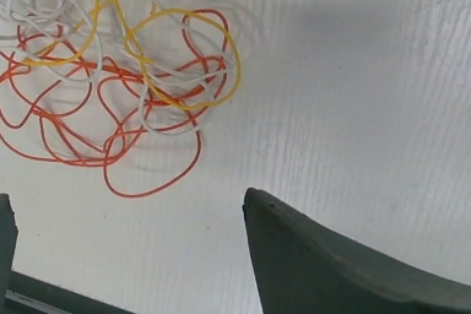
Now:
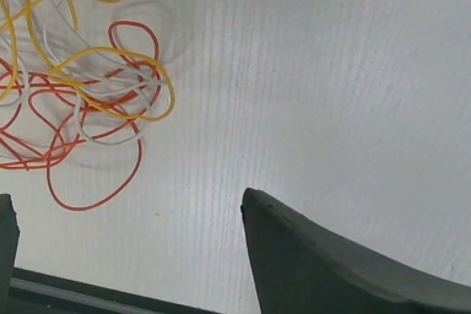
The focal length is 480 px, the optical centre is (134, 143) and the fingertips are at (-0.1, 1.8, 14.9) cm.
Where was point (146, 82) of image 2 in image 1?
[213, 73]
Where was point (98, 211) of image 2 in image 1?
[148, 220]
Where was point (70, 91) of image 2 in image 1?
[138, 80]
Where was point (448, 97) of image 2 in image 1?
out of view
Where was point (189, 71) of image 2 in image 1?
[255, 66]
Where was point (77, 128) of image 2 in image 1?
[141, 121]
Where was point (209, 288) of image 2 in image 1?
out of view
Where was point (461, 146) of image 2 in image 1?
out of view
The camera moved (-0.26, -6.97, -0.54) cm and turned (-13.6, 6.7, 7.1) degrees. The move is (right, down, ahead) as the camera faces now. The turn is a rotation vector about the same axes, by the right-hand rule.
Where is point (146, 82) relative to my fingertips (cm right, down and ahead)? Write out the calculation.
In image 1: (213, 73)
Lens distortion: small
Corrected for the turn = (213, 73) rotated by (13.6, -6.7, -7.1) degrees = (142, -55)
Parallax in y = -55 - 82 = -137 px
Pixels from centre = -55 - 143 = -198 px
Depth = (focal length * move down - pixels from centre * move ahead) / parallax = (480 * (-6.97) - (-198) * (-0.54)) / (-137) = (-3345.6 - 106.92) / (-137) = -3452.52 / (-137) = 25.2 cm
Right of the camera = (x - centre x) * depth / focal length = (146 - 134) * 25.2 / 480 = 0.6 cm
Down from the camera = (y - centre y) * depth / focal length = (82 - 143) * 25.2 / 480 = -3.2 cm
From the fingertips = (right, down, depth) - fingertips = (0.6, -3.2, 25.2) - (-0.1, 1.8, 14.9) = (0.7, -5.0, 10.3) cm
Between the fingers? no
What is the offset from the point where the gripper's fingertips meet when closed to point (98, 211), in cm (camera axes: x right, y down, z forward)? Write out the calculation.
In image 1: (148, 220)
Lens distortion: small
Corrected for the turn = (148, 220) rotated by (13.6, -6.7, -7.1) degrees = (94, 107)
Parallax in y = 107 - 211 = -104 px
Pixels from centre = 107 - 143 = -36 px
Depth = (focal length * move down - pixels from centre * move ahead) / parallax = (480 * (-6.97) - (-36) * (-0.54)) / (-104) = (-3345.6 - 19.44) / (-104) = -3365.04 / (-104) = 32.4 cm
Right of the camera = (x - centre x) * depth / focal length = (98 - 134) * 32.4 / 480 = -2.4 cm
Down from the camera = (y - centre y) * depth / focal length = (211 - 143) * 32.4 / 480 = 4.6 cm
From the fingertips = (right, down, depth) - fingertips = (-2.4, 4.6, 32.4) - (-0.1, 1.8, 14.9) = (-2.3, 2.8, 17.5) cm
Between the fingers? no
